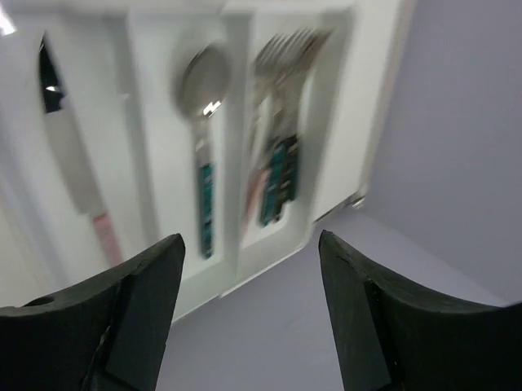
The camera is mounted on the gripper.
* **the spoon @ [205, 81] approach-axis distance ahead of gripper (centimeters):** 12.0
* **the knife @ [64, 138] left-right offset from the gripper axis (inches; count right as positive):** -4.4
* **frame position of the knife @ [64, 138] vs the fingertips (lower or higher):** higher
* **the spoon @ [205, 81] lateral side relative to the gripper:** left
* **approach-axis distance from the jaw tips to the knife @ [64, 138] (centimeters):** 6.6
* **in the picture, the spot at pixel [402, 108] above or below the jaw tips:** above
